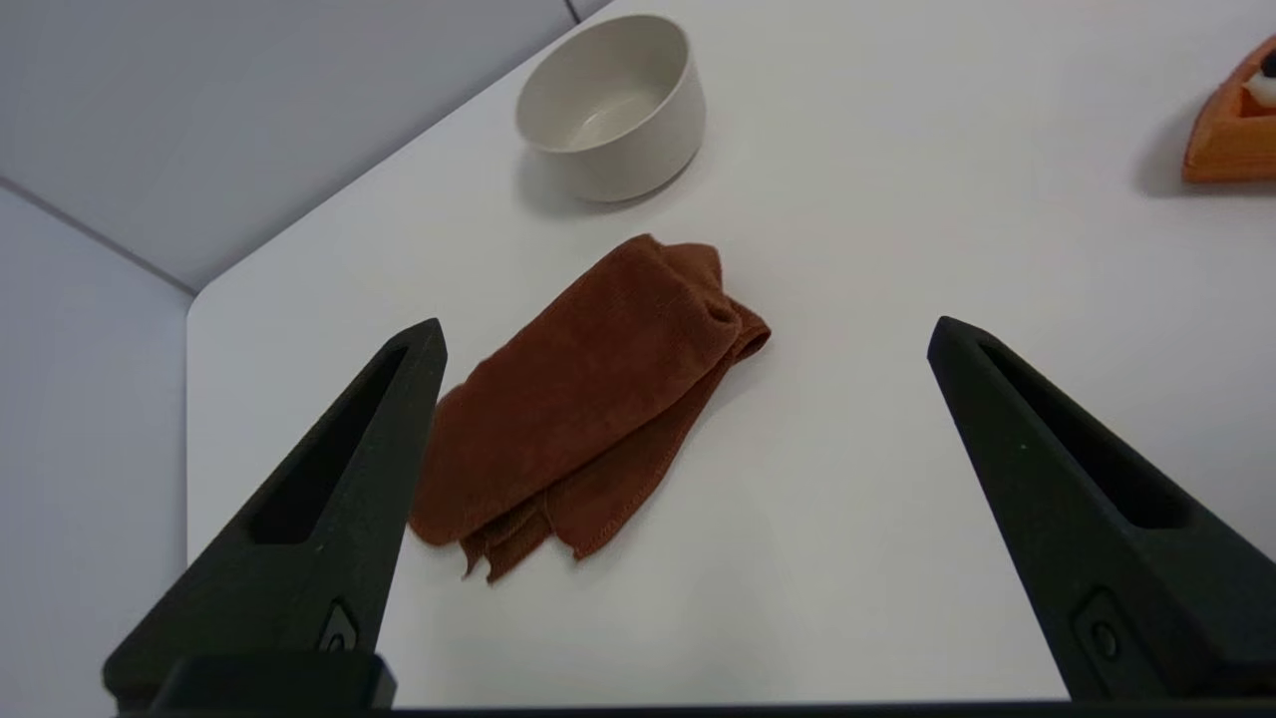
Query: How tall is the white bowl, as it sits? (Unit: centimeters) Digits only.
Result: 5.7
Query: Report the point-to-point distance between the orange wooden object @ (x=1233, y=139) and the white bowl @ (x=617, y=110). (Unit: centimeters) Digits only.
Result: 31.8
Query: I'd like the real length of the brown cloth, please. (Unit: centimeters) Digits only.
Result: 17.9
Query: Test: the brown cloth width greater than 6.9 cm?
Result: Yes.
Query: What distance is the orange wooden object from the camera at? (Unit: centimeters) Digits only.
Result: 25.2
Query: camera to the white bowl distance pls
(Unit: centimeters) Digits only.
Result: 42.8
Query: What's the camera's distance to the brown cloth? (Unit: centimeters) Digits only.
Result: 29.4
